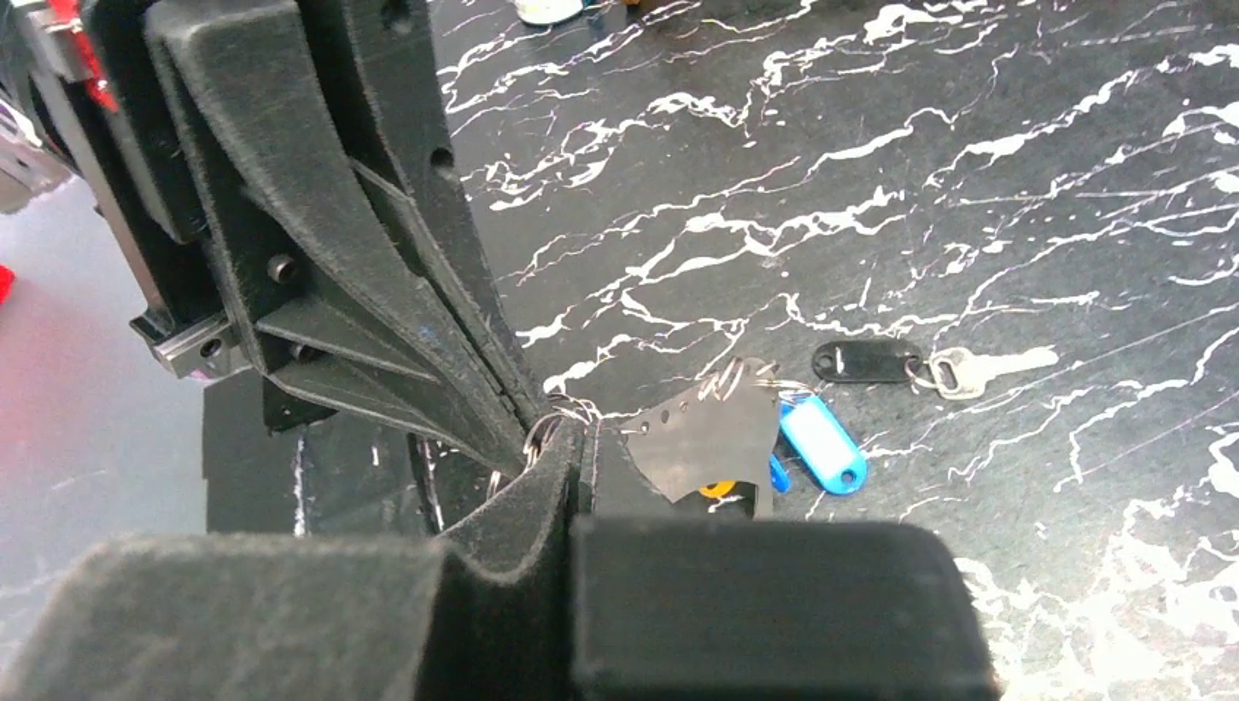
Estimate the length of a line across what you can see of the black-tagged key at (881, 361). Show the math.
Real size ~ 4.8 cm
Edge pixels: (812, 363), (920, 360)
Size in pixels = sqrt((920 - 812)**2 + (363 - 360)**2) = 108 px
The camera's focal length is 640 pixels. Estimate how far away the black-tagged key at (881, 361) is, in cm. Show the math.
Depth = focal length * real size / size in pixels = 640 * 4.8 / 108 = 28.4 cm
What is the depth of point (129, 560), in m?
0.033
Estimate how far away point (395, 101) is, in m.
0.134
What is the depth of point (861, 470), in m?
0.268
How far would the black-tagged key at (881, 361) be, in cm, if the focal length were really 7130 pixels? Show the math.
Depth = focal length * real size / size in pixels = 7130 * 4.8 / 108 = 316.9 cm
